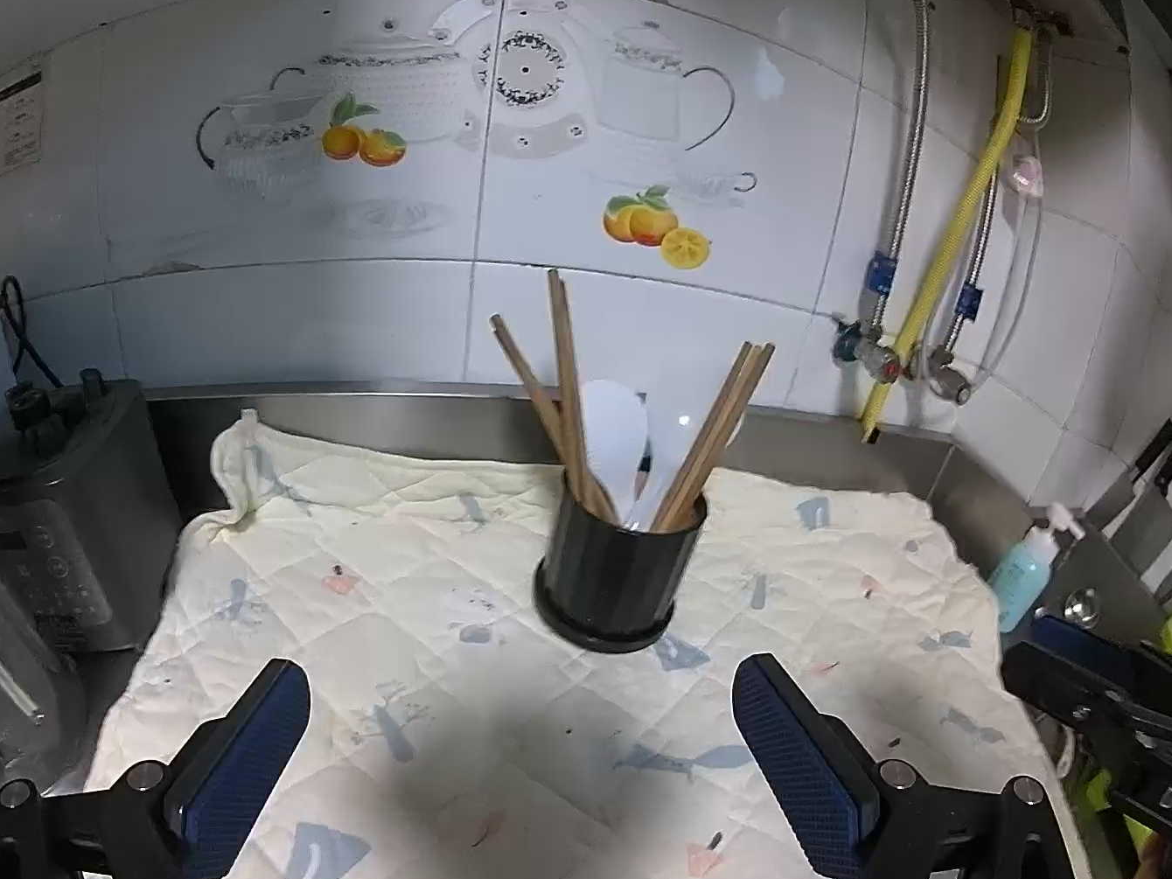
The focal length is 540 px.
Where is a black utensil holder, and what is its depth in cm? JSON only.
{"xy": [606, 583], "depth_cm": 34.9}
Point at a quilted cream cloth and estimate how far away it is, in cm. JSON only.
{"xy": [509, 828], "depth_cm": 26.6}
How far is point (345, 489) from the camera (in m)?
0.458
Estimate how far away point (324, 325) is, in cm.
41.2
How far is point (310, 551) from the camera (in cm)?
42.7
